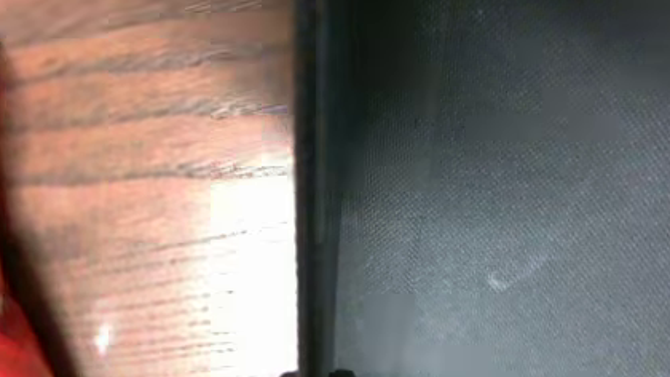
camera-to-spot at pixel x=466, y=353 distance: 13.2 cm.
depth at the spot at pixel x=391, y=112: 11.4 cm.
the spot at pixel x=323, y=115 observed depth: 11.6 cm.
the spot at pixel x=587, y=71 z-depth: 10.8 cm.
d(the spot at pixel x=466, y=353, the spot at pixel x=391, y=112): 6.5 cm.
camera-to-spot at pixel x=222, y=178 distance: 12.7 cm.
